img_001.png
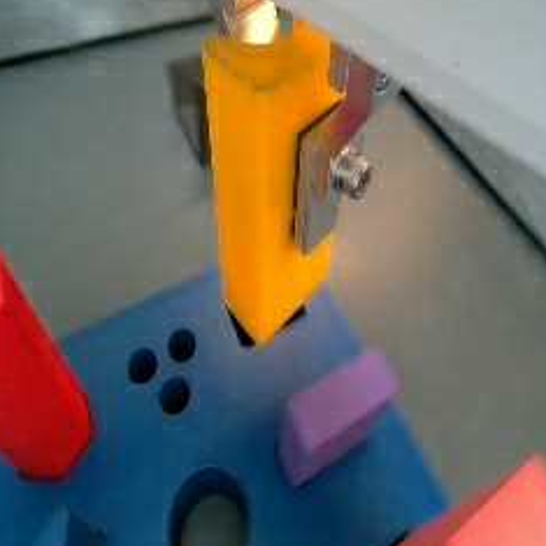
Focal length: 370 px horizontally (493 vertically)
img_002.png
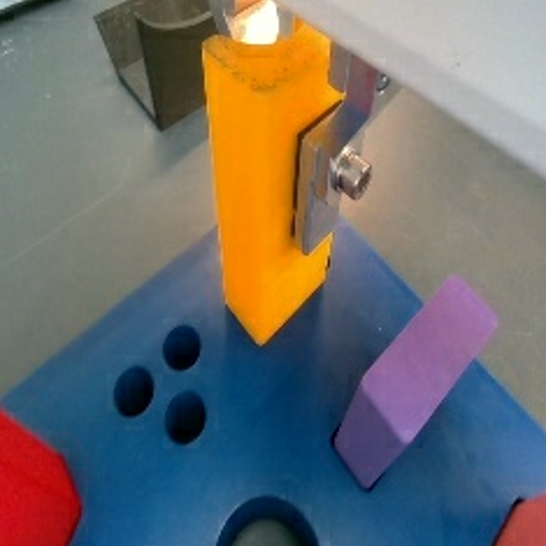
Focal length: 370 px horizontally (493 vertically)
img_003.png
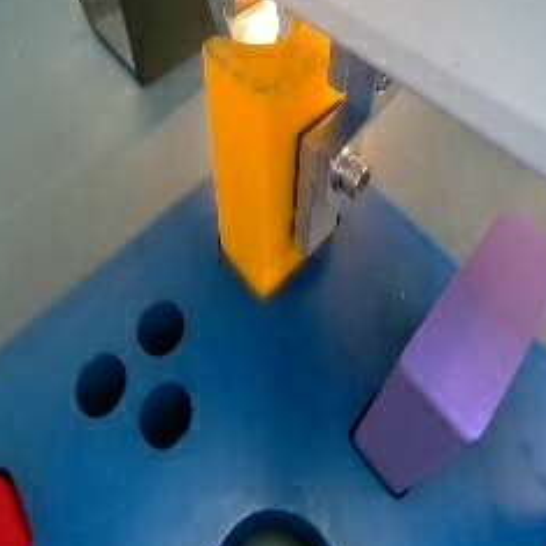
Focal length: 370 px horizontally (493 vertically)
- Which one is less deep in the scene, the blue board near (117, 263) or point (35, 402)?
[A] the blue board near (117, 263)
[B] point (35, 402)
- [B] point (35, 402)
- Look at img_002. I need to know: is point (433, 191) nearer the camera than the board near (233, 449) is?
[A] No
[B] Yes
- [A] No
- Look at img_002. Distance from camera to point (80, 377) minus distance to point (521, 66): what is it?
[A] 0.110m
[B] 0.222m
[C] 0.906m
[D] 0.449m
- [A] 0.110m
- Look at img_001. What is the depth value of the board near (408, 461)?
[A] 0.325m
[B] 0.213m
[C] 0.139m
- [B] 0.213m
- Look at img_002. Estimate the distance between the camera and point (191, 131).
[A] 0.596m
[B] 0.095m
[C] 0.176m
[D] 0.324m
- [D] 0.324m
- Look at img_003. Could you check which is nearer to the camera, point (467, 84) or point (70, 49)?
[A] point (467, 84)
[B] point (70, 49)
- [A] point (467, 84)
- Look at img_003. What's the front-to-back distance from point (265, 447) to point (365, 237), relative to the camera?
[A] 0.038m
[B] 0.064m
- [A] 0.038m
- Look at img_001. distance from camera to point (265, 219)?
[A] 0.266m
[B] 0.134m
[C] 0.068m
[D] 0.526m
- [B] 0.134m
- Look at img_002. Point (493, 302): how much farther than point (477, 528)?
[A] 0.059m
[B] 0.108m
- [B] 0.108m
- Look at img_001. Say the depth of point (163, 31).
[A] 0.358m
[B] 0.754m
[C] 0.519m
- [C] 0.519m
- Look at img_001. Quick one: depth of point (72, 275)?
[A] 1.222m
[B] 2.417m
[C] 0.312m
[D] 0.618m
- [C] 0.312m
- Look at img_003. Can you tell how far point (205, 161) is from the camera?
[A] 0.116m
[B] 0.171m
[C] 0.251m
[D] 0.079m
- [C] 0.251m
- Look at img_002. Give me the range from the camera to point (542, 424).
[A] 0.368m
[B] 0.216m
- [B] 0.216m
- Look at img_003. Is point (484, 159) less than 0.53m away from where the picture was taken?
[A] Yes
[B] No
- [A] Yes
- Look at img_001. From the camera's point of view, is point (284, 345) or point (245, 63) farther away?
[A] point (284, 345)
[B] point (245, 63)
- [A] point (284, 345)
